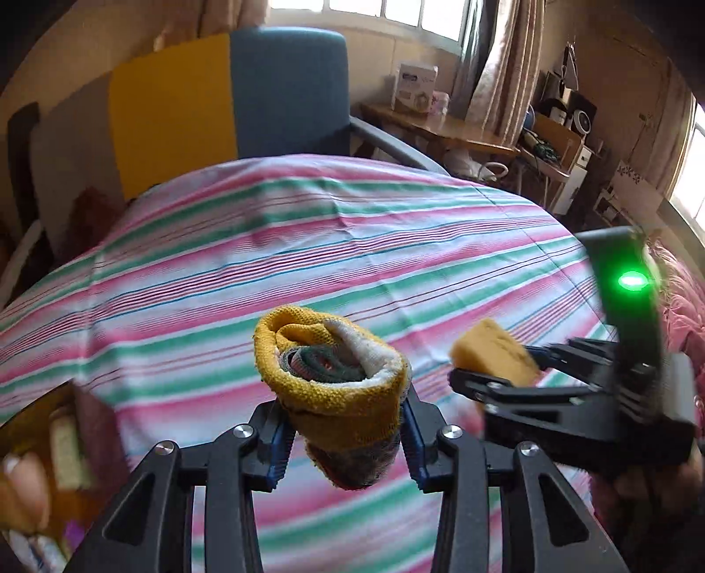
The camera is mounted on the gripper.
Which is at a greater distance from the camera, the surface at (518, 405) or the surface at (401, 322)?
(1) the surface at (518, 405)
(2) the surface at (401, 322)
(2) the surface at (401, 322)
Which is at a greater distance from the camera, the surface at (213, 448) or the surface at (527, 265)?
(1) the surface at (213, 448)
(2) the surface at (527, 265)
(2) the surface at (527, 265)
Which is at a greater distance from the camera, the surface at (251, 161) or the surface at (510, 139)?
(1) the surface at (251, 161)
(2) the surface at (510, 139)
(2) the surface at (510, 139)
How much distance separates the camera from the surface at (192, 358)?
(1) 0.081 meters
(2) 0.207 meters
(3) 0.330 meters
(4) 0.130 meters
(2) 0.207 meters
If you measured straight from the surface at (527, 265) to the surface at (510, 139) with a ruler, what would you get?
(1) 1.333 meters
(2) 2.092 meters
(1) 1.333 meters
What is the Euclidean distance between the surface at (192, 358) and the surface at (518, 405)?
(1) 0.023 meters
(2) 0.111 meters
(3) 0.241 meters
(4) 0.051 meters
(3) 0.241 meters
